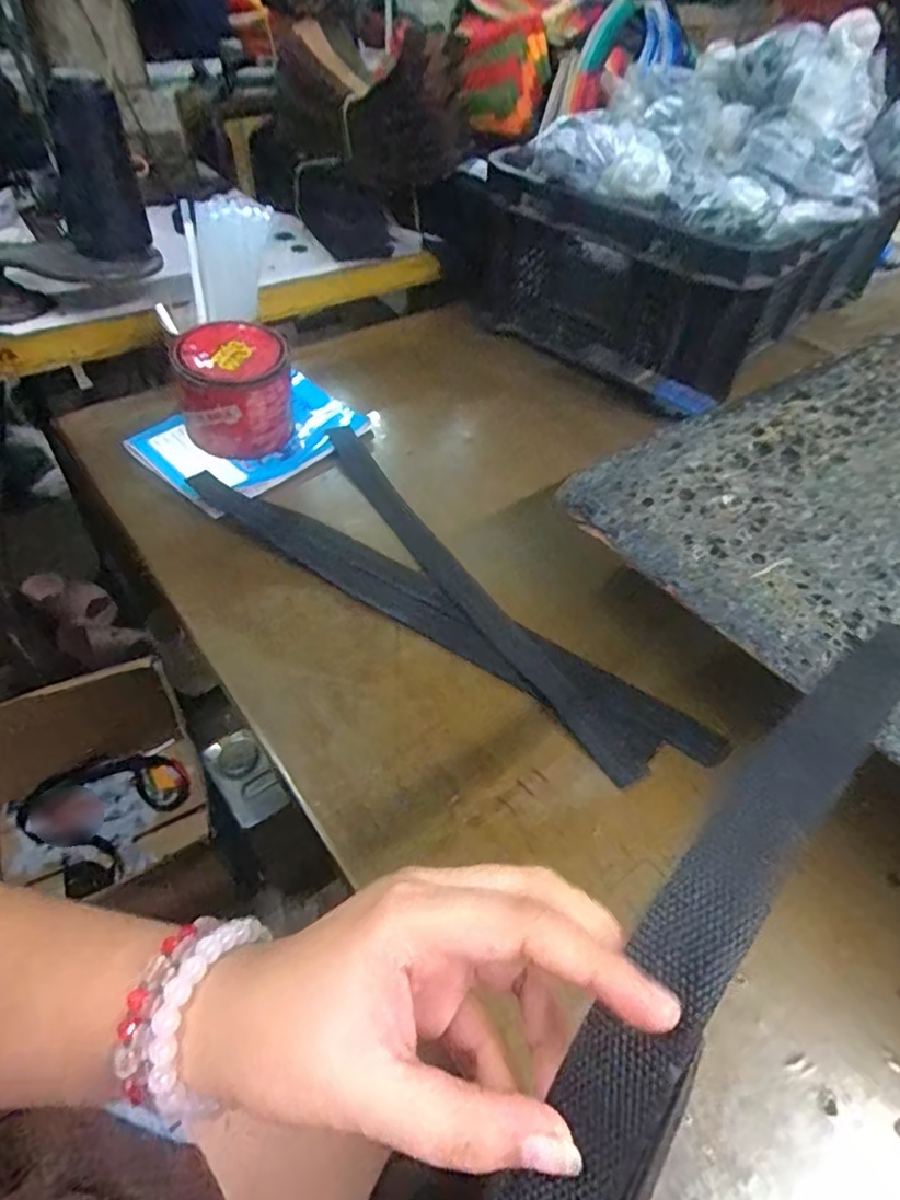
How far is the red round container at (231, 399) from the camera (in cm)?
62.6
